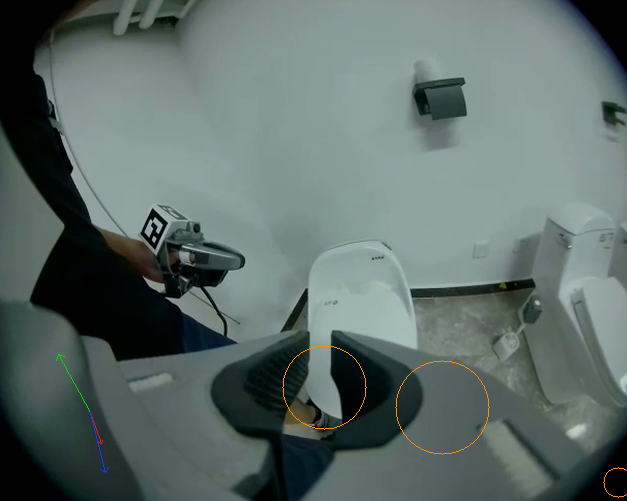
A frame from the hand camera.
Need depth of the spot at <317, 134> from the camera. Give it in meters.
The depth of the spot at <317, 134> is 0.621 m.
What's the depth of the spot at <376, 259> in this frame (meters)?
The spot at <376, 259> sits 0.571 m from the camera.
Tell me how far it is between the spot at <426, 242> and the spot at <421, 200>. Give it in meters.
The spot at <426, 242> and the spot at <421, 200> sit about 0.224 m from each other.
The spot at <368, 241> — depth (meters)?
The spot at <368, 241> appears at a camera distance of 0.594 m.
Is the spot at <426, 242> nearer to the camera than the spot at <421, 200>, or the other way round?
In the depth comparison of the spot at <421, 200> and the spot at <426, 242>, the closer one is the spot at <421, 200>.
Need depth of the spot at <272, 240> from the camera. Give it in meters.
From the lens, the spot at <272, 240> is about 1.159 m away.
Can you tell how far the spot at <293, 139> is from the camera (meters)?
The range from the camera to the spot at <293, 139> is 0.675 m.
